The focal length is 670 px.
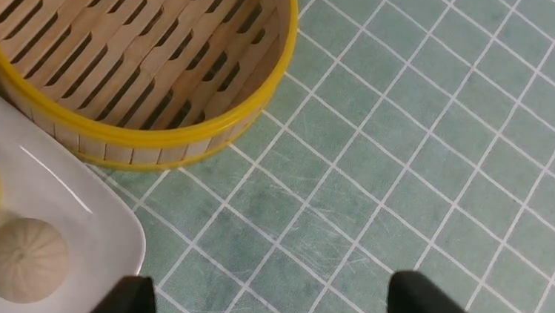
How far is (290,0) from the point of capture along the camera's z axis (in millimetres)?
487

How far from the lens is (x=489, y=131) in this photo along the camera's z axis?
572 mm

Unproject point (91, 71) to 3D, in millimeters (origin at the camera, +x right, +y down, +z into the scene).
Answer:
(-133, -61, 475)

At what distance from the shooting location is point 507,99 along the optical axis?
58.8cm

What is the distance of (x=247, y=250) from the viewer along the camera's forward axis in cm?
48.5

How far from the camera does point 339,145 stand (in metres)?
0.533

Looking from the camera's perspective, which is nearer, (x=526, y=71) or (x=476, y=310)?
(x=476, y=310)

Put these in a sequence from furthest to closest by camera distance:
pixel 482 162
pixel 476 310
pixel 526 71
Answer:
pixel 526 71 → pixel 482 162 → pixel 476 310

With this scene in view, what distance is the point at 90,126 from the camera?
421mm

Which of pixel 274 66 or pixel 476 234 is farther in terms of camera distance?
pixel 476 234

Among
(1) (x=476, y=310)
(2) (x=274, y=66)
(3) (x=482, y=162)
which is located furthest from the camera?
(3) (x=482, y=162)

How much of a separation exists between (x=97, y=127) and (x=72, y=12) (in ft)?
0.364

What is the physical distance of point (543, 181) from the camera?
0.569 m

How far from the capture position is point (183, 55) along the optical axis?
49.3 centimetres

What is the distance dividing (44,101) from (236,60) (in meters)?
0.148

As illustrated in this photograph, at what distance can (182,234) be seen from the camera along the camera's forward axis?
1.561 ft

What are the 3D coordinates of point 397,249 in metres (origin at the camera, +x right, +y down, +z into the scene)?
(0.091, 0.070, 0.515)

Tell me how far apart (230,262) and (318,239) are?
6.9 cm

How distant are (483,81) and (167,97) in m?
0.278

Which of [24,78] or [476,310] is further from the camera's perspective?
[476,310]

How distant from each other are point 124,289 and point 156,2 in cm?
42.4

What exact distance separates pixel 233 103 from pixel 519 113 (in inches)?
10.13

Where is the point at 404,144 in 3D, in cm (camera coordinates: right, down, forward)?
(10.2, -1.0, 54.8)
